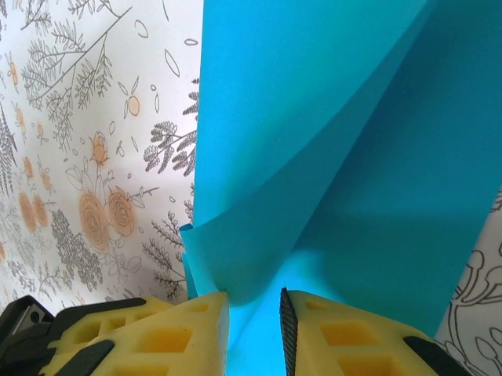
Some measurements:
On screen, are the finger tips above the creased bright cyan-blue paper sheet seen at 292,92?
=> No
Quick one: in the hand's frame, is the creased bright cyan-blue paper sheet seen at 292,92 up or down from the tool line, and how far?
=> 2.3in up
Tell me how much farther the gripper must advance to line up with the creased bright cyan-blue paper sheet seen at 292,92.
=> 1.0in
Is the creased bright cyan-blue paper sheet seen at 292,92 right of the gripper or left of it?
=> Right
